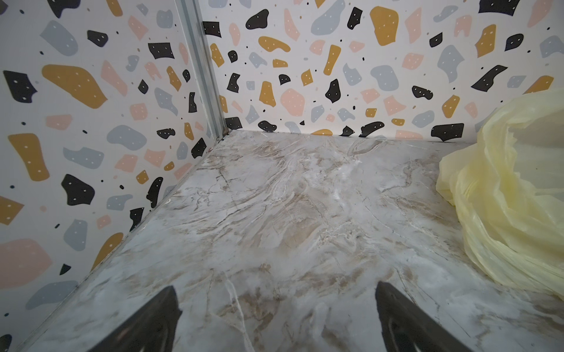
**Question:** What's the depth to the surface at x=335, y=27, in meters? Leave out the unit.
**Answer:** 0.363

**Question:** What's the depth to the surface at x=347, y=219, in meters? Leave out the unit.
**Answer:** 0.255

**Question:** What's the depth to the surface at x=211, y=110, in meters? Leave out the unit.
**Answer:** 0.494

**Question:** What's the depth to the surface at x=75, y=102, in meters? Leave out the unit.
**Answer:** 0.256

